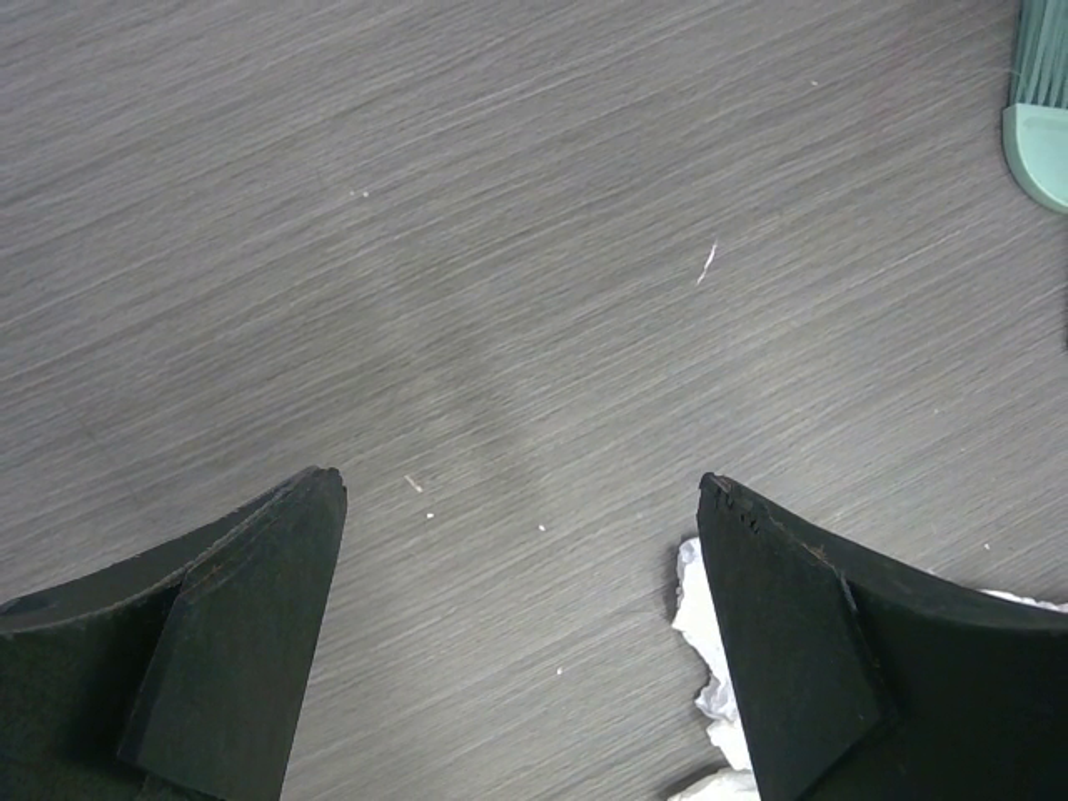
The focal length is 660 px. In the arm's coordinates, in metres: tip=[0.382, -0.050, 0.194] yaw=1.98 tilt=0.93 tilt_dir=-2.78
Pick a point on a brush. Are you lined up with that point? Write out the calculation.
Brush: at (1037, 115)
Spot straight below the gripper: (503, 458)
Gap right in the image ≈ 0.284 m
Gap up in the image ≈ 0.181 m
Image right, in the arm's axes = (cos(yaw), sin(yaw)) = (cos(1.98), sin(1.98)) = (-0.398, 0.917)
Image up, in the arm's axes = (-sin(yaw), cos(yaw)) = (-0.917, -0.398)
Move = gap right × image right + gap up × image up = 0.284 × (-0.398, 0.917) + 0.181 × (-0.917, -0.398) = (-0.279, 0.188) m
Goal = tip + move = (0.382, -0.050) + (-0.279, 0.188) = (0.103, 0.138) m
Length of the move = √((-0.279)² + 0.188²) = 0.336 m
Lined up (within 0.02 m)? 0.336 ≥ 0.02, so no
